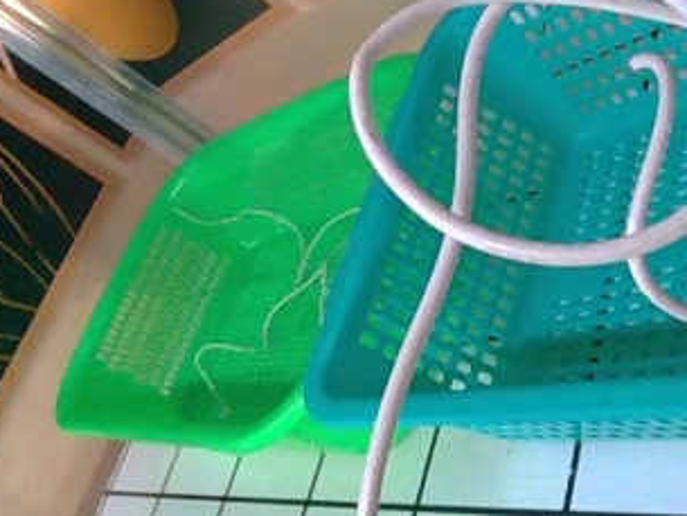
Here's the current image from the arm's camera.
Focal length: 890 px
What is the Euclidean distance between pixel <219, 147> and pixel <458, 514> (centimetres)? Approximately 39.4 centimetres.
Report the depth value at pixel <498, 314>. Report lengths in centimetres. 47.6 centimetres, roughly.
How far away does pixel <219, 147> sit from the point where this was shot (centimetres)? Roughly 73.6 centimetres from the viewpoint.
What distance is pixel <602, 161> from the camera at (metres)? Somewhere near 0.506 metres.
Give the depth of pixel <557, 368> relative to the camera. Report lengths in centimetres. Roughly 44.9 centimetres.
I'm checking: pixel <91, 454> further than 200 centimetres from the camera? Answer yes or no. No.
